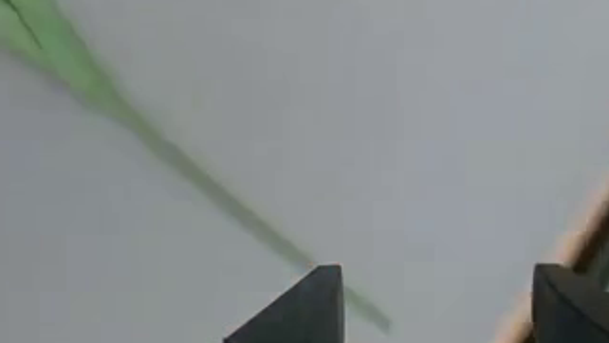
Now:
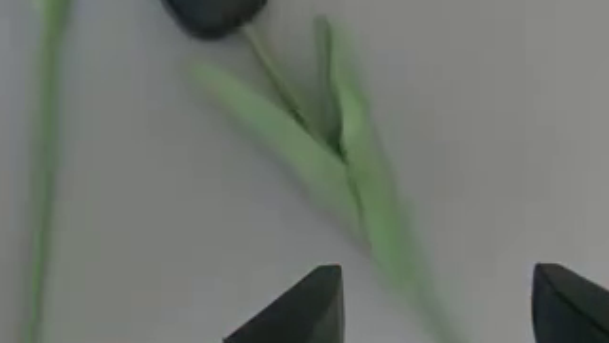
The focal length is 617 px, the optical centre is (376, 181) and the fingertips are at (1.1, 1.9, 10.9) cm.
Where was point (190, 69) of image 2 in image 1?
out of view
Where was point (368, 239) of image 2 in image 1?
[52, 65]
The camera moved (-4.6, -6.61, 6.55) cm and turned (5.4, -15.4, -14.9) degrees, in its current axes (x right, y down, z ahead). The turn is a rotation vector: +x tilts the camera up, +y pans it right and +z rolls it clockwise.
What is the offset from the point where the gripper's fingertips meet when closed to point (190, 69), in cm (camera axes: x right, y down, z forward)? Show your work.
Same point in image 1: out of view, so can't triangulate
Depth by eye ~ 21.3 cm
Right of the camera = (x - centre x) * depth / focal length = (190 - 376) * 21.3 / 617 = -6.4 cm
Down from the camera = (y - centre y) * depth / focal length = (69 - 181) * 21.3 / 617 = -3.9 cm
From the fingertips = (right, down, depth) - fingertips = (-6.4, -3.9, 21.3) - (1.1, 1.9, 10.9) = (-7.5, -5.8, 10.4) cm
Between the fingers? no
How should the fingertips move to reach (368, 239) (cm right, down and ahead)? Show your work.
Same point in image 1: (52, 65)
Lens distortion: small
With the camera's turn undone = (52, 65) rotated by (-5.4, 15.4, 14.9) degrees = (272, 81)
Shift in y = 81 - 239 = -158 px
Pixels from centre = 81 - 181 = -100 px
Depth = (focal length * move down - pixels from centre * move ahead) / shift = (617 * (-6.61) - (-100) * 6.55) / (-158) = (-4078.37 - (-655)) / (-158) = -3423.37 / (-158) = 21.7 cm
Right of the camera = (x - centre x) * depth / focal length = (368 - 376) * 21.7 / 617 = -0.3 cm
Down from the camera = (y - centre y) * depth / focal length = (239 - 181) * 21.7 / 617 = 2.0 cm
From the fingertips = (right, down, depth) - fingertips = (-0.3, 2.0, 21.7) - (1.1, 1.9, 10.9) = (-1.4, 0.1, 10.8) cm
Between the fingers? no
